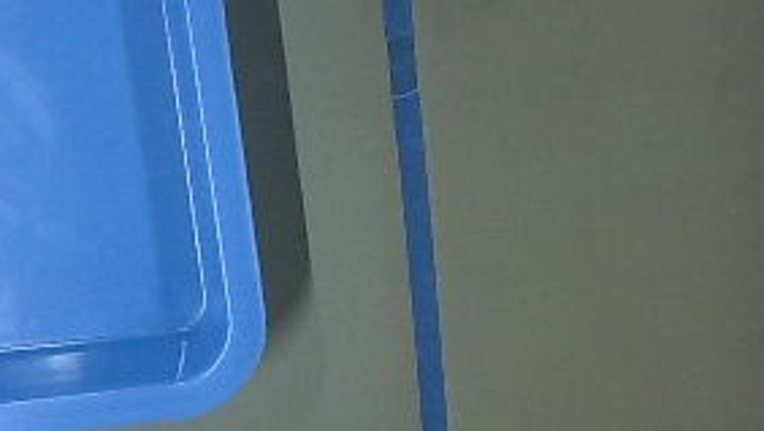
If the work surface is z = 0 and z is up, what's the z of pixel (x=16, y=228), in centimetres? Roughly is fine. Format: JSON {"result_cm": 0}
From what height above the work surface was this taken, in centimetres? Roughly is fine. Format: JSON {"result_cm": 46}
